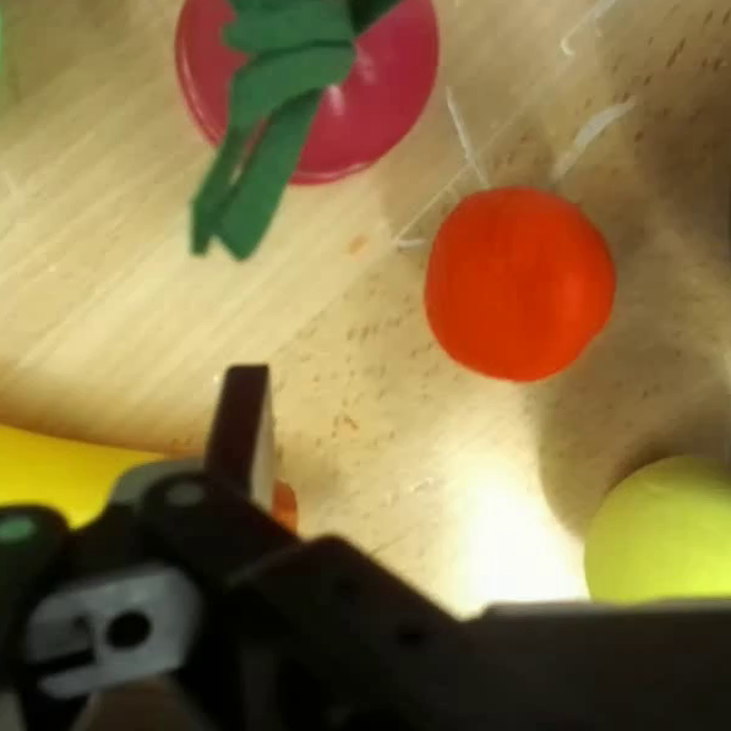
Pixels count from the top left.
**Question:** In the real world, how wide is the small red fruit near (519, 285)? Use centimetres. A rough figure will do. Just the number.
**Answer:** 4

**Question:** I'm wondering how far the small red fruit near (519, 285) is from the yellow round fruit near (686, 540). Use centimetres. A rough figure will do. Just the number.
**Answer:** 9

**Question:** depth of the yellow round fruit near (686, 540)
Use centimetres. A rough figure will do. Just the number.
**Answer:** 22

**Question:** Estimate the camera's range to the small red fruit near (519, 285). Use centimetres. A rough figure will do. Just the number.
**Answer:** 18

